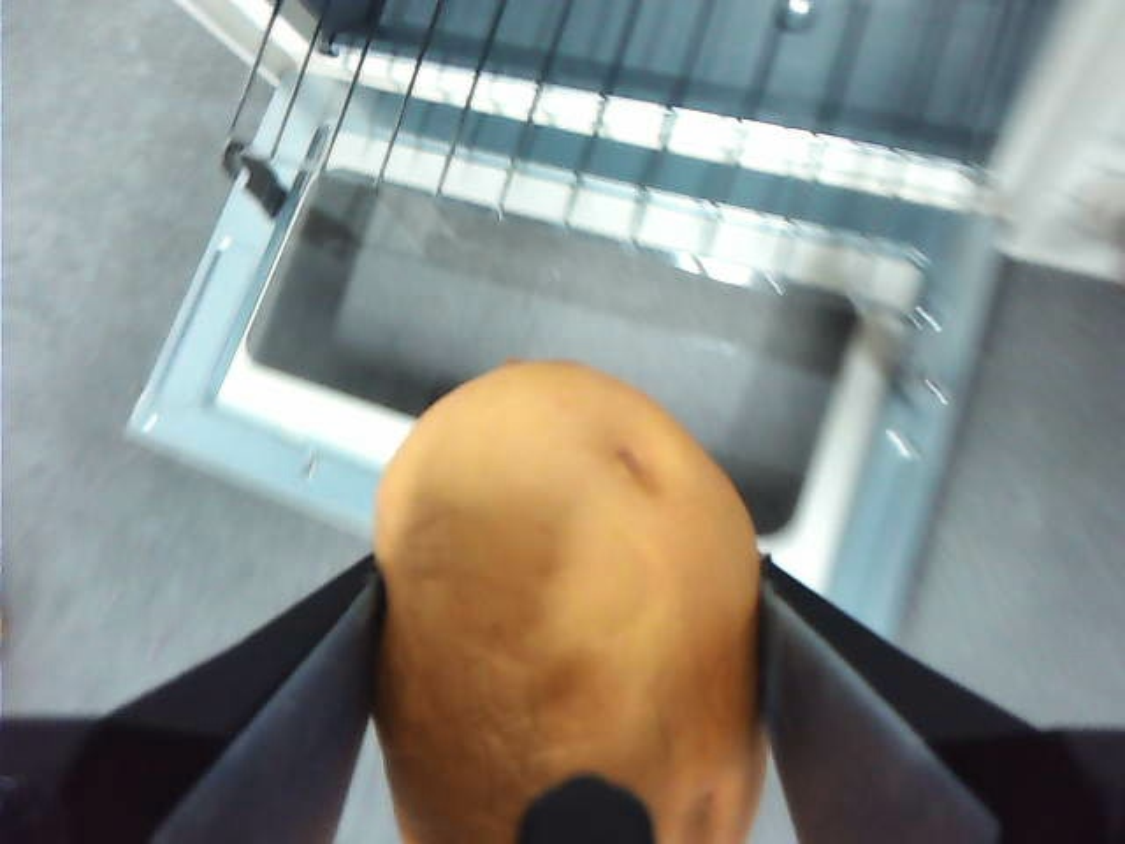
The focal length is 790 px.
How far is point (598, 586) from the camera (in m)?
0.100
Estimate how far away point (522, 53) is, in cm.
28.6
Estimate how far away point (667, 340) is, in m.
0.321
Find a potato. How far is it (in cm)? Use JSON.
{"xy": [572, 607], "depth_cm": 9.9}
